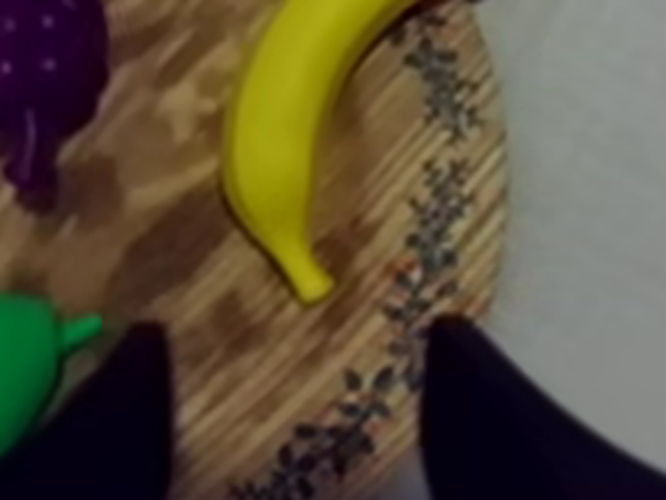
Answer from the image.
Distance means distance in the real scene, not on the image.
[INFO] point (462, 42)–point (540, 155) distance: 5.2cm
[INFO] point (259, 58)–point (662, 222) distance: 16.5cm
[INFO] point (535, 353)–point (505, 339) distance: 1.2cm
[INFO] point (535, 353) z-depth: 31.8cm
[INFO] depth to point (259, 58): 29.5cm
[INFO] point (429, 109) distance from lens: 32.0cm
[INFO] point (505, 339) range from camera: 31.9cm
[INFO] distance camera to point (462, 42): 32.2cm
